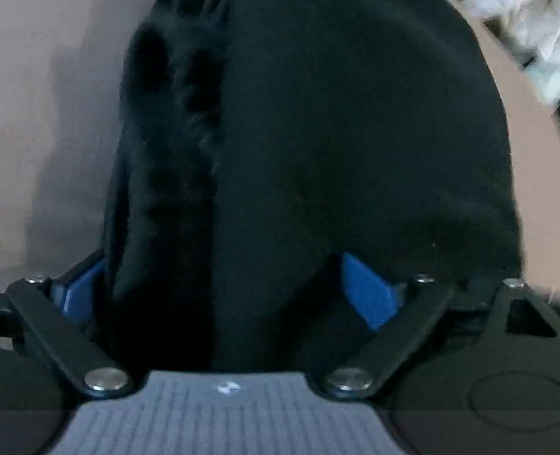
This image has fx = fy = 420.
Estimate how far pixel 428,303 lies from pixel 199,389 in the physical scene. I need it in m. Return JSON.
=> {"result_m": 0.056}
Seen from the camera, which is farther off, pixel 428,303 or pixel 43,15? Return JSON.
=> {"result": "pixel 43,15"}
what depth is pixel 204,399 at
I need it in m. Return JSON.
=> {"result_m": 0.065}
